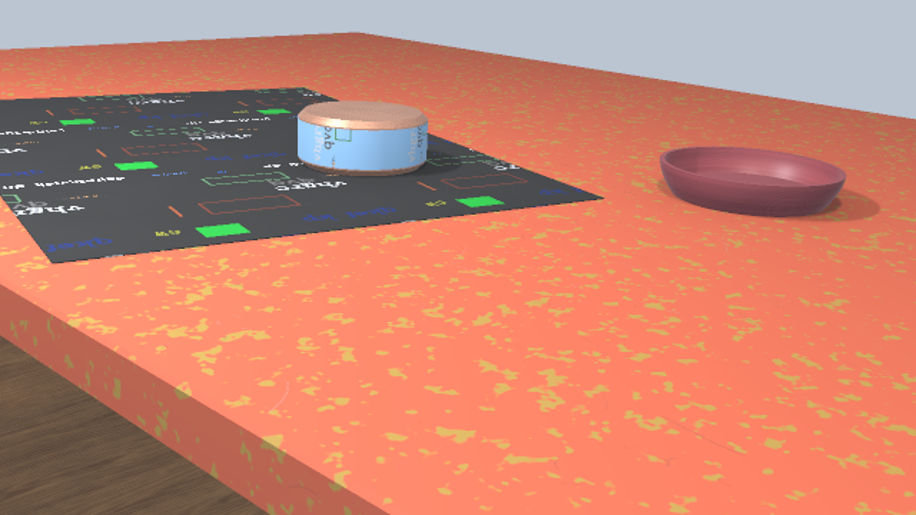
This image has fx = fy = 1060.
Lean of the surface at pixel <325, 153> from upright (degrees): 0 deg
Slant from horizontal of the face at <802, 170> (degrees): 68 deg
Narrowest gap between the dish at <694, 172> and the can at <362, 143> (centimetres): 15.1 cm
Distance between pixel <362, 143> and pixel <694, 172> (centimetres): 22.1 cm
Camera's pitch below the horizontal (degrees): 17 deg
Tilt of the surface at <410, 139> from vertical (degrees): 0 deg
